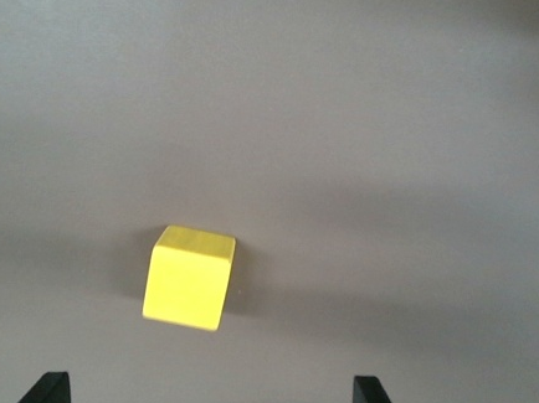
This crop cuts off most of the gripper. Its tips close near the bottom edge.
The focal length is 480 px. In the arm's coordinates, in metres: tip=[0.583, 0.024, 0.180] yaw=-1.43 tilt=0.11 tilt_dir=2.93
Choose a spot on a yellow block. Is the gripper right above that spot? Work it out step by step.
Yellow block: at (190, 259)
Going straight down, the gripper lands at: (239, 245)
Offset right in the image ≈ -0.029 m
Offset up in the image ≈ 0.001 m
Image right, in the arm's axes = (cos(yaw), sin(yaw)) = (cos(-1.43), sin(-1.43)) = (0.140, -0.990)
Image up, in the arm's axes = (-sin(yaw), cos(yaw)) = (0.990, 0.140)
Move = offset right × image right + offset up × image up = -0.029 × (0.140, -0.990) + 0.001 × (0.990, 0.140) = (-0.003, 0.029) m
Goal = tip + move = (0.583, 0.024) + (-0.003, 0.029) = (0.580, 0.053) m
Distance to move = √((-0.003)² + 0.029²) = 0.029 m
Lined up (within 0.02 m)? 0.029 ≥ 0.02, so no
